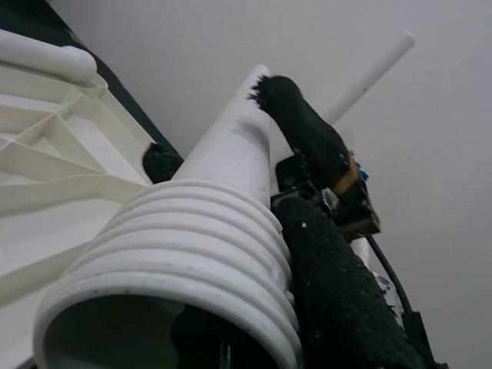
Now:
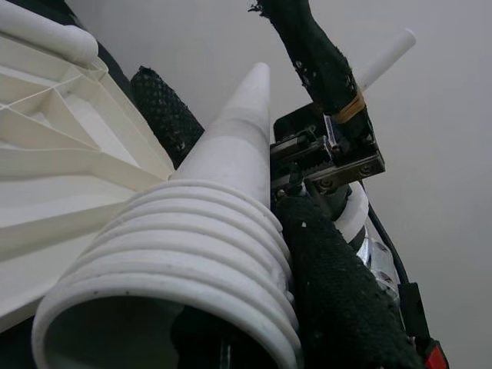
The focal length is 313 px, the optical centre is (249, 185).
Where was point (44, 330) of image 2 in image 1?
on the gripper
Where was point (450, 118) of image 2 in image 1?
[450, 119]
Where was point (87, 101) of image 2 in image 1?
[88, 121]
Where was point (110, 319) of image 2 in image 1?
on the gripper
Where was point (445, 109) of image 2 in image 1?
[444, 110]
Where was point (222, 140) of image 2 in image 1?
moved
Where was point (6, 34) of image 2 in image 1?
[7, 63]
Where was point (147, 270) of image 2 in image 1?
on the gripper
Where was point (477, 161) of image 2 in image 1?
[478, 160]
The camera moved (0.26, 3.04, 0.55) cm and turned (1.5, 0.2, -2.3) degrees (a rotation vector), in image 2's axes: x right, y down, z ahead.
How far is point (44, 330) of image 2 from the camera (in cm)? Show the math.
Same point in image 1: it moves with the camera, so can't triangulate
Depth ~ 7.0 cm
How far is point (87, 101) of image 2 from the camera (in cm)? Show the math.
Same point in image 1: (88, 121)
Lens distortion: small
Corrected for the turn = (88, 121) rotated by (-1.5, -0.2, 2.3) degrees = (90, 123)
Parallax in y = 123 - 101 = 22 px
Pixels from centre = 123 - 185 = -62 px
Depth = (focal length * move down - pixels from centre * move ahead) / parallax = (313 * 3.04 - (-62) * 0.55) / 22 = (951.52 - (-34.1)) / 22 = 985.62 / 22 = 44.8 cm
